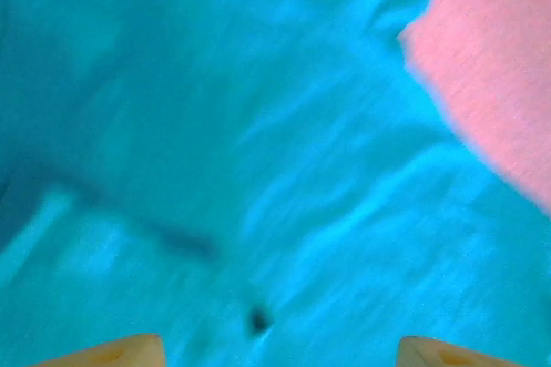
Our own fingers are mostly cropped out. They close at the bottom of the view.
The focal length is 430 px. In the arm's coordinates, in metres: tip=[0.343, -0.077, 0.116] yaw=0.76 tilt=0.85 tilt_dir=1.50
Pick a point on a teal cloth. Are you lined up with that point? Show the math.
Teal cloth: pixel (183, 141)
Where the gripper would land if it went straight down: (116, 296)
Offset right in the image ≈ 0.030 m
Offset up in the image ≈ 0.067 m
Image right, in the arm's axes = (cos(yaw), sin(yaw)) = (cos(0.76), sin(0.76)) = (0.725, 0.689)
Image up, in the arm's axes = (-sin(yaw), cos(yaw)) = (-0.689, 0.725)
Move = offset right · image right + offset up · image up = 0.030 · (0.725, 0.689) + 0.067 · (-0.689, 0.725) = (-0.024, 0.069) m
New position = tip + move = (0.343, -0.077) + (-0.024, 0.069) = (0.319, -0.008) m
Length of the move = √((-0.024)² + 0.069²) = 0.073 m
Lined up (within 0.02 m)? 0.073 ≥ 0.02, so no
